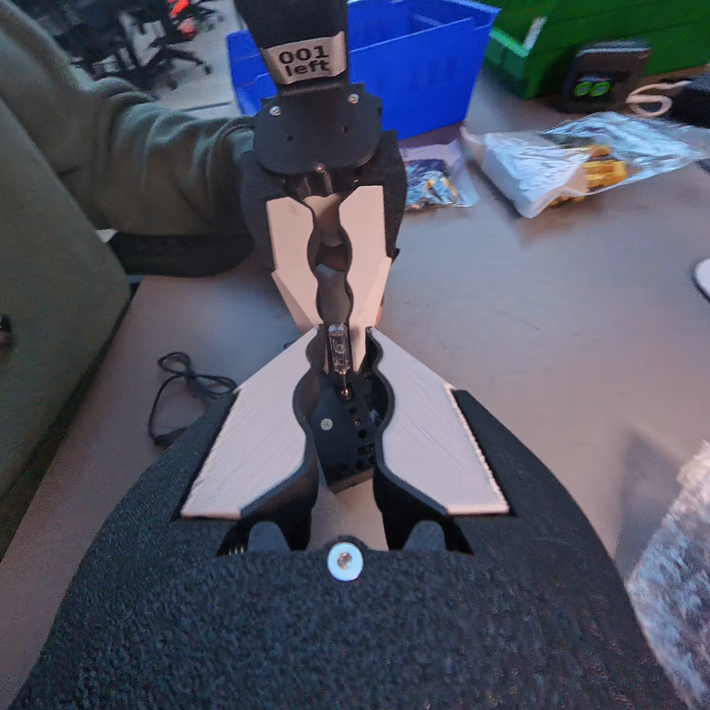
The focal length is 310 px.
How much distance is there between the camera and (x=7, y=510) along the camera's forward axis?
0.622 feet

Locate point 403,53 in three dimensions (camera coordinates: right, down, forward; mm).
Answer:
(52, -325, 346)

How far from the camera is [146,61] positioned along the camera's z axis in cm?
306.1

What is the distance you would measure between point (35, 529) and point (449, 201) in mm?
424

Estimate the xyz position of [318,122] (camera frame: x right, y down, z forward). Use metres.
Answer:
(-0.021, -0.128, 0.174)

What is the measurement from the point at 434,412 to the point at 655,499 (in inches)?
6.89

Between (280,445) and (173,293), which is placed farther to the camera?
(173,293)

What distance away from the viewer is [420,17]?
463 mm

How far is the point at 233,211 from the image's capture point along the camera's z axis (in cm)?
29.5

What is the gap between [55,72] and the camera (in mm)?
264

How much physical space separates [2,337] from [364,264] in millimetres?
231

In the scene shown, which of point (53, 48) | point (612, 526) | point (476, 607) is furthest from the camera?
point (53, 48)

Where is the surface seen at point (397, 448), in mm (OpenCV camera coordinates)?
(10, 23, 77)

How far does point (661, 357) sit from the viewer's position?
21.8cm

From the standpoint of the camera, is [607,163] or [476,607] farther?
[607,163]

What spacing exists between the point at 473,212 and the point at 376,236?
209mm

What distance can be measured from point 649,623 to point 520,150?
1.246ft

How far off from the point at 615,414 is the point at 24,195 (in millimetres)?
422

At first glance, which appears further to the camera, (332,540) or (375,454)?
(332,540)

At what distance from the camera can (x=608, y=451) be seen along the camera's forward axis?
7.38 inches

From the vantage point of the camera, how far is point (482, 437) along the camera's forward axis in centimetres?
8.0

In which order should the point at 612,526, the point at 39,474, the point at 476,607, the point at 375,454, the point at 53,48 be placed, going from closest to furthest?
the point at 476,607 → the point at 375,454 → the point at 612,526 → the point at 39,474 → the point at 53,48

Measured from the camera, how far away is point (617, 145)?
12.35 inches
